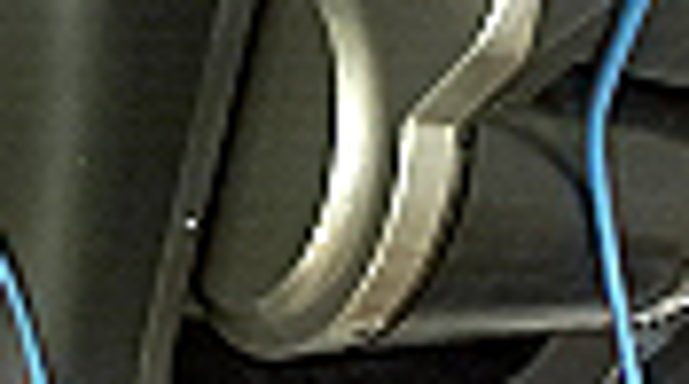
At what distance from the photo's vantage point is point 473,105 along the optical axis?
0.524 feet

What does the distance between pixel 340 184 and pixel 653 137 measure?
107 millimetres

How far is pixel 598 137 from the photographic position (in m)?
0.181

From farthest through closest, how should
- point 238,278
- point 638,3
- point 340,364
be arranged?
point 340,364 > point 238,278 > point 638,3

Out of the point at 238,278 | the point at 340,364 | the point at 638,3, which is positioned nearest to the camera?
the point at 638,3

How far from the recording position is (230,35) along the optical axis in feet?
0.603

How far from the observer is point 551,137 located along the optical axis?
0.607 feet

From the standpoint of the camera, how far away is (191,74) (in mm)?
186

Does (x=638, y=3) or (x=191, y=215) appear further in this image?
(x=191, y=215)

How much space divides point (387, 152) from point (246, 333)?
0.069m

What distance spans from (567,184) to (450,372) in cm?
14.9

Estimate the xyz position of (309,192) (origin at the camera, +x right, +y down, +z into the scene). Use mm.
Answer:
(-9, 0, 170)

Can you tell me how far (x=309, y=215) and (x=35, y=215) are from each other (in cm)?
8.8

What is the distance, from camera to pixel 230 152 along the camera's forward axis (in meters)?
0.198

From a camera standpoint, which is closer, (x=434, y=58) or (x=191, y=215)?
(x=434, y=58)

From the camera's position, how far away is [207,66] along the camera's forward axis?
0.604ft

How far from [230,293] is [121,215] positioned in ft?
0.133

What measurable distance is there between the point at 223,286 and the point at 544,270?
89mm

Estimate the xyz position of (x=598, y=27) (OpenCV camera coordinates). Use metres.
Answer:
(0.051, -0.034, 0.150)

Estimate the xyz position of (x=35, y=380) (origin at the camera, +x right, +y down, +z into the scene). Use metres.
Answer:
(-0.091, 0.056, 0.199)

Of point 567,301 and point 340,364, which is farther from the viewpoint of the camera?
point 340,364

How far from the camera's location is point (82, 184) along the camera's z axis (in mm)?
201

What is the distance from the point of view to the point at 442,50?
0.504ft
